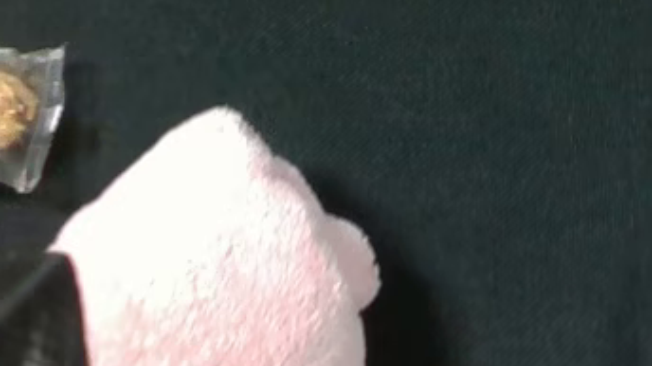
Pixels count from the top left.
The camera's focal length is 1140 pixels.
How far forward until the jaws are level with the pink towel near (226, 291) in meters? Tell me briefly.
The pink towel: 0.176 m.
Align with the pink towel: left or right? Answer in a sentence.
The answer is left.
